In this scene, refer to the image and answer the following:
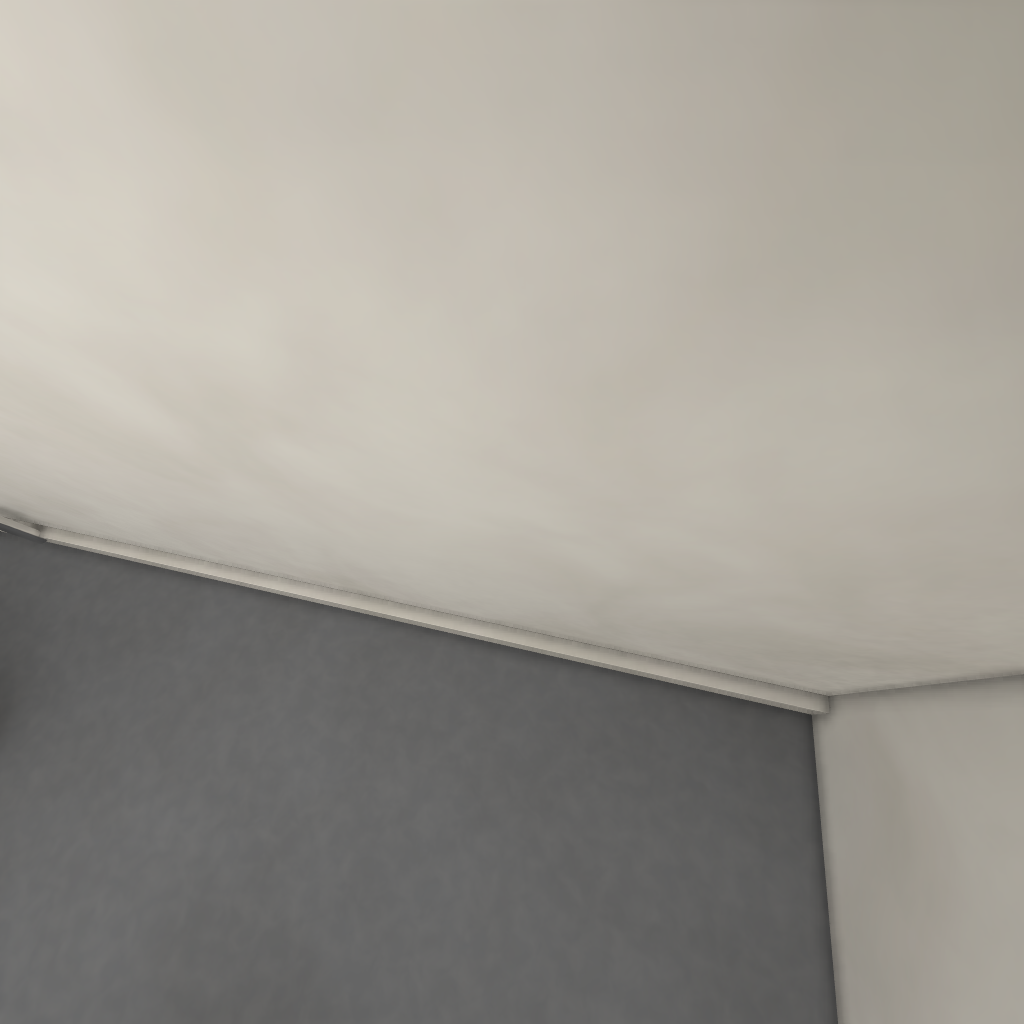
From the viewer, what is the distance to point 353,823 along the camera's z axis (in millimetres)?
1019

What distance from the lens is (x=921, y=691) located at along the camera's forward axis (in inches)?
28.95

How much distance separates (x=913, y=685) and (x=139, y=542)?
199.6cm

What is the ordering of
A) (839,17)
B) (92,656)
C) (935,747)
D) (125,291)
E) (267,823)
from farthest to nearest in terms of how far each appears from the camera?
(92,656) → (267,823) → (935,747) → (125,291) → (839,17)

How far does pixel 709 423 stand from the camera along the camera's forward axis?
29.2 cm

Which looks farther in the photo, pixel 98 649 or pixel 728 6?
pixel 98 649

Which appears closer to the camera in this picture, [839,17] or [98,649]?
[839,17]

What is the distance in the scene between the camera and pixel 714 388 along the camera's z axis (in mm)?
264

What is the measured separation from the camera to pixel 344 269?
24.8cm

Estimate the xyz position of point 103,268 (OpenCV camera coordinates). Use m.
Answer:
(-0.291, -0.174, 0.292)

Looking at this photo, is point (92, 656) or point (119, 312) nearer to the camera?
point (119, 312)

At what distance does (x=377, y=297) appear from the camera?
26.1cm

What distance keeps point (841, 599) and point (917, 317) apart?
16.25 inches

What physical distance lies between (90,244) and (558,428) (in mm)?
345

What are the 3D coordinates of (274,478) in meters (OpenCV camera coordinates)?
(-0.329, -0.046, 0.568)

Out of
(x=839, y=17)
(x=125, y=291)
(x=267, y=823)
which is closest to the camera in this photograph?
(x=839, y=17)

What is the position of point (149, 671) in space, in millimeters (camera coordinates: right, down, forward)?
(-1098, 483, 1242)

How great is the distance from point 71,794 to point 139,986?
502 mm

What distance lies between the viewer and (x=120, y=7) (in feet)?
0.540

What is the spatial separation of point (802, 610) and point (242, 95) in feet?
2.330

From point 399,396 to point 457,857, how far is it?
1.108 m

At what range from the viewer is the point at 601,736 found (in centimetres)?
105.8

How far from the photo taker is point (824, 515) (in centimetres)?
35.6
